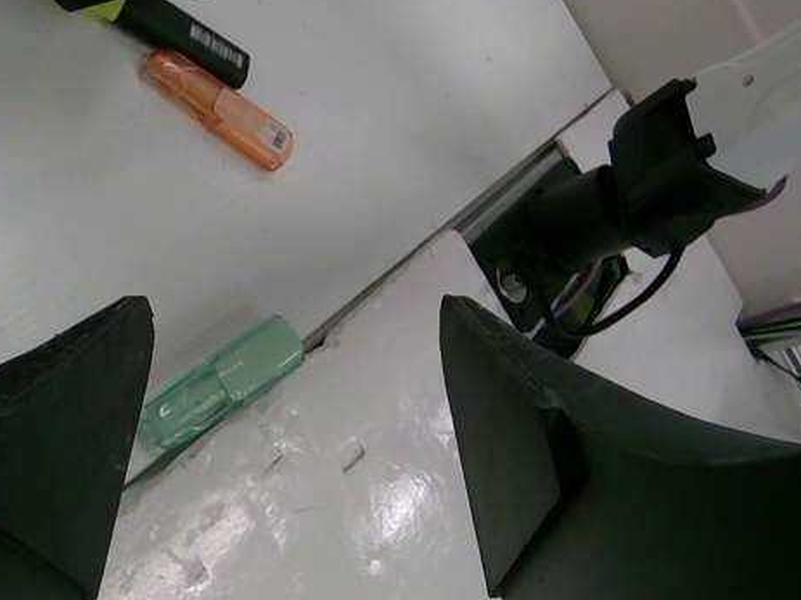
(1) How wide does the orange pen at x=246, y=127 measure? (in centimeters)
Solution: 2.2
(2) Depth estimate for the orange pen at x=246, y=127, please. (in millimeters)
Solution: 343
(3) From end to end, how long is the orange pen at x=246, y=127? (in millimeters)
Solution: 84
